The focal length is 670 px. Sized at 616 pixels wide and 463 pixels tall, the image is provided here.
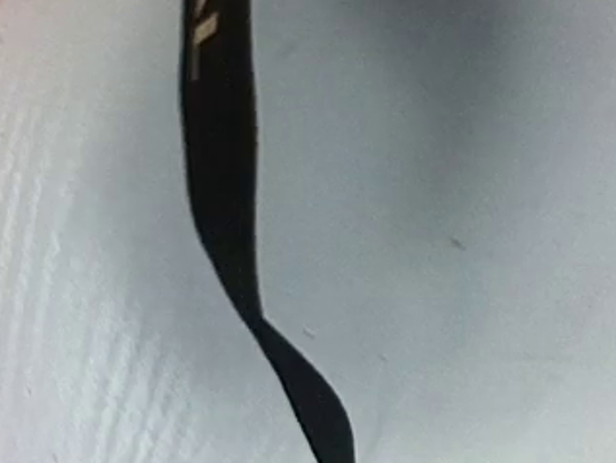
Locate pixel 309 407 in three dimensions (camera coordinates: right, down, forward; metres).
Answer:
(0.000, 0.035, 0.129)

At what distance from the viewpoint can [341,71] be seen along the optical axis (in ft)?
0.366

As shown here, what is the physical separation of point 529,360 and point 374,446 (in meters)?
0.036

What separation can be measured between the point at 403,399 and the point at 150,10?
3.42 inches

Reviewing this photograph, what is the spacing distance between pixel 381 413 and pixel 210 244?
4.8 cm

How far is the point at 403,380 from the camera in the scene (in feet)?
0.421

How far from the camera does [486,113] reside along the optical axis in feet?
0.376

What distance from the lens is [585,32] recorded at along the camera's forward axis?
11.1 cm

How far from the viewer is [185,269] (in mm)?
121

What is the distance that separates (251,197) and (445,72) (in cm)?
4.0

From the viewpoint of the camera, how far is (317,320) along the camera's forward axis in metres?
0.124

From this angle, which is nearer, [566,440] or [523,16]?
[523,16]

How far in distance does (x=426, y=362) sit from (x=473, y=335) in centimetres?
1.0

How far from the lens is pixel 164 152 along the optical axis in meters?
0.114

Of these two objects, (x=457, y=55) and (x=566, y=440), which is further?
(x=566, y=440)

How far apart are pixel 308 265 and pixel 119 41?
0.052 m

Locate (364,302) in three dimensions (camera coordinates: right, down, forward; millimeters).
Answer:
(10, 13, 124)

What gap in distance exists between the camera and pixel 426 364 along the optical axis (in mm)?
128

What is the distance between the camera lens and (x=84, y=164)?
0.115 meters

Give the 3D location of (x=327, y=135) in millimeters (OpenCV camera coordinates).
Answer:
(3, -17, 115)
